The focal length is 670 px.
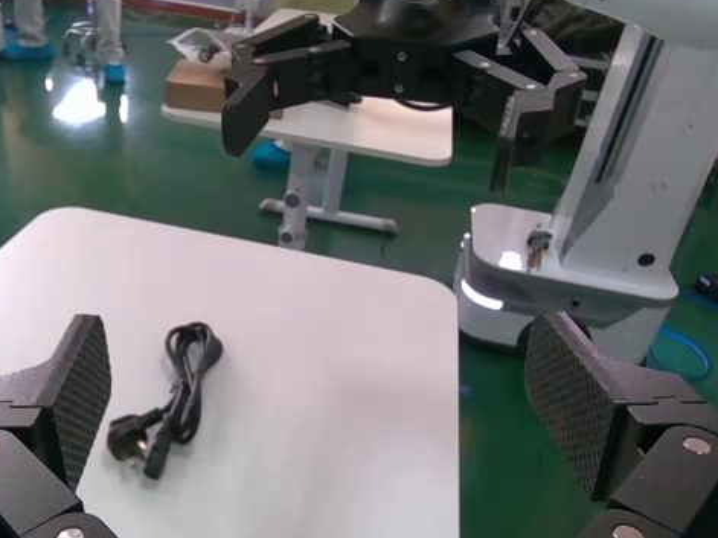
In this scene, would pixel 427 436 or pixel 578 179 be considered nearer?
pixel 427 436

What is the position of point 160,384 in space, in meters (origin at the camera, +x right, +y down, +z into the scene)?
(-0.198, 0.115, 0.637)

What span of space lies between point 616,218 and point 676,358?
65.7 cm

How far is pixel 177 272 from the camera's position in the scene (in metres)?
0.814

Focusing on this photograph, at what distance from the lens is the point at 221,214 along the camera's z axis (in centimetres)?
237.8

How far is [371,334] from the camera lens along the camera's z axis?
0.763m

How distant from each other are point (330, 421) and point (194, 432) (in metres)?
0.130

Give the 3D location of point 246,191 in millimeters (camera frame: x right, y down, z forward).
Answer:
(-445, -302, 2558)

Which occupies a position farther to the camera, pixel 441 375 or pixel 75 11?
pixel 75 11

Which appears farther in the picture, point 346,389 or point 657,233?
point 657,233

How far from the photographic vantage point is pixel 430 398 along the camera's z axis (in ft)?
2.259

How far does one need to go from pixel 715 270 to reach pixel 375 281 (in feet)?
7.113

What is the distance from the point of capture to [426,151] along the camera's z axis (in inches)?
50.59

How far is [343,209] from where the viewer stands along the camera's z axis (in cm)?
252.5

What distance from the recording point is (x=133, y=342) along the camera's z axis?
26.97 inches

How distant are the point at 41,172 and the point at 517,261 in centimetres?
181.0

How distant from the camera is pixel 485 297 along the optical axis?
180.9 cm
